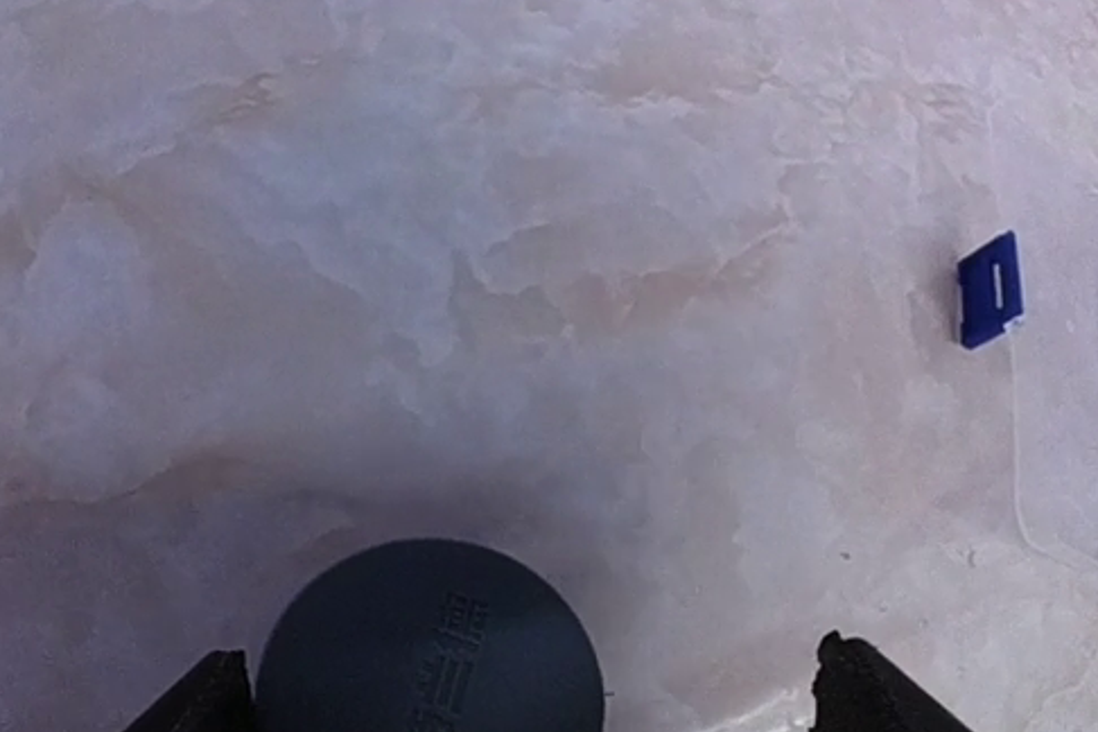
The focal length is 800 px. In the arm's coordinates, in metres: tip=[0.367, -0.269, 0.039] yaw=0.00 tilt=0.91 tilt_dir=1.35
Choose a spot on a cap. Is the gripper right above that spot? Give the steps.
Cap: pixel (430, 681)
Going straight down, the gripper lands at: (514, 687)
Gap right in the picture ~ -0.012 m
Gap up in the picture ~ 0.001 m
Picture right, in the arm's axes = (cos(yaw), sin(yaw)) = (cos(0.00), sin(0.00)) = (1.000, 0.000)
Picture up, in the arm's axes = (-sin(yaw), cos(yaw)) = (0.000, 1.000)
Move = gap right * picture right + gap up * picture up = -0.012 * (1.000, 0.000) + 0.001 * (0.000, 1.000) = (-0.012, 0.001) m
New position = tip + move = (0.367, -0.269) + (-0.012, 0.001) = (0.355, -0.268) m
Length of the move = sqrt((-0.012)**2 + 0.001**2) = 0.012 m
Lined up (within 0.02 m)? 0.012 < 0.02, so yes
